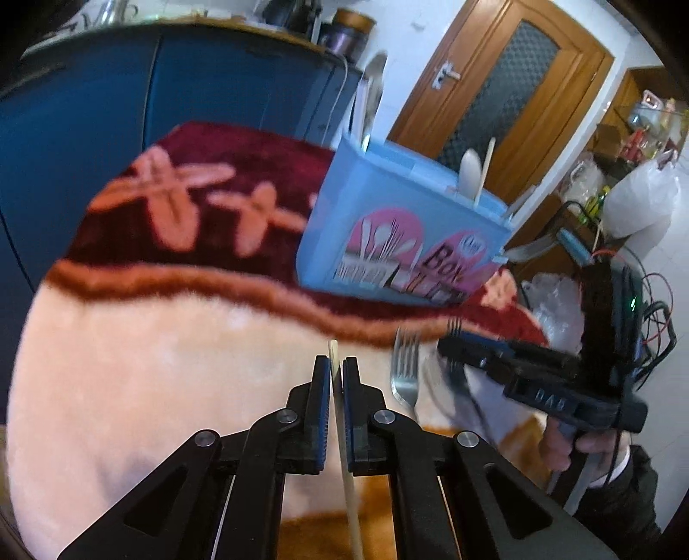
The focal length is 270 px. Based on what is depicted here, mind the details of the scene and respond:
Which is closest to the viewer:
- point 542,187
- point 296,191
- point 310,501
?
point 310,501

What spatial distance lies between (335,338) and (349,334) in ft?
0.036

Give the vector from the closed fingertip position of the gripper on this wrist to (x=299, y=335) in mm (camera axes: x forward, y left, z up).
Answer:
(36, 25, 9)

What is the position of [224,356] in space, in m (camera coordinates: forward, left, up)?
(0.138, 0.065, -0.034)

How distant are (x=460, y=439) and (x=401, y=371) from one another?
0.370ft

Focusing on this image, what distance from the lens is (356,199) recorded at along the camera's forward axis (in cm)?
14.9

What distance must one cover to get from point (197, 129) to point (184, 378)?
36.7 centimetres

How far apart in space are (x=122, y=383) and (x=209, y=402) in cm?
5.1

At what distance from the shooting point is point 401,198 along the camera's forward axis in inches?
5.84

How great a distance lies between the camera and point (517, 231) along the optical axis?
1228 mm

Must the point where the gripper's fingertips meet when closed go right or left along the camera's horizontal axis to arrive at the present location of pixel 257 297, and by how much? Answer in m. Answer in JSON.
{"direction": "left", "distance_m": 0.054}

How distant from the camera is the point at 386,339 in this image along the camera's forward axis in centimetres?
19.4

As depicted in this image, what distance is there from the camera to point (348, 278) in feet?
0.652

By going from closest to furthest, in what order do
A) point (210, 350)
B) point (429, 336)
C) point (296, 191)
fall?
point (210, 350), point (429, 336), point (296, 191)

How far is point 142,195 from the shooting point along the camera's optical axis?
0.595 feet

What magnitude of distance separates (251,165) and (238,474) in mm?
314

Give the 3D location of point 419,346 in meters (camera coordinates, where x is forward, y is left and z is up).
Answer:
(0.202, -0.064, -0.040)

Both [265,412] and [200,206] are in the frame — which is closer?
[265,412]

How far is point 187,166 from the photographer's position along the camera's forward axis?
0.235 m

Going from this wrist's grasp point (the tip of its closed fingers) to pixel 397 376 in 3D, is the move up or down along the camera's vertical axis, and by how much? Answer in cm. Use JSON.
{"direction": "down", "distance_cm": 2.1}

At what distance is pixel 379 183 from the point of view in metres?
0.140

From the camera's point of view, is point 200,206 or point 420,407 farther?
point 200,206

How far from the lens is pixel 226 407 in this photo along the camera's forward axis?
12.1 cm

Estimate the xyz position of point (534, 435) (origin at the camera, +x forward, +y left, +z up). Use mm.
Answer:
(188, -199, -143)

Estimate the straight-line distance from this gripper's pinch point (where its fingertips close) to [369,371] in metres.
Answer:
0.048

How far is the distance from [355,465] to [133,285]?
0.541 feet

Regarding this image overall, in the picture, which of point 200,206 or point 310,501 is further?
point 200,206
